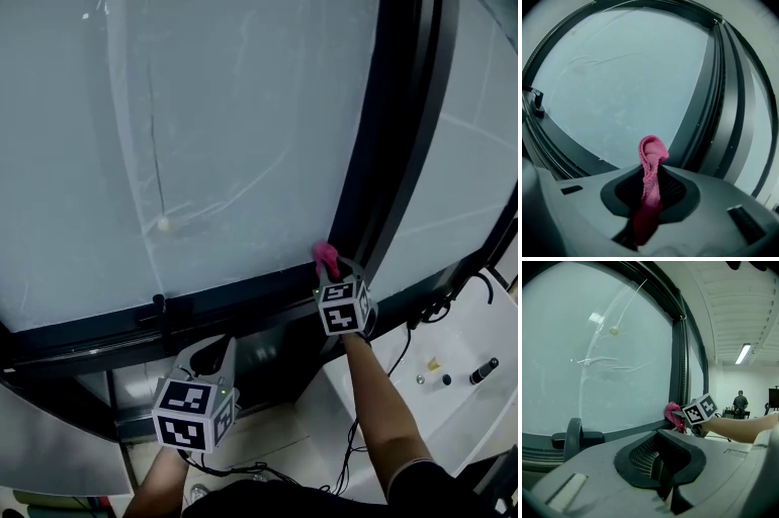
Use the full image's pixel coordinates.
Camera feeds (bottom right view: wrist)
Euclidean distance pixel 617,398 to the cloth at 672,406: 239 mm
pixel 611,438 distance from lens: 165 mm
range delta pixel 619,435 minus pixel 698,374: -927 mm
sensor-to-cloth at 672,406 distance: 339 mm
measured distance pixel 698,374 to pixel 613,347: 1307 mm
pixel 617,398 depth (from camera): 216 mm
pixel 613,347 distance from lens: 197 mm
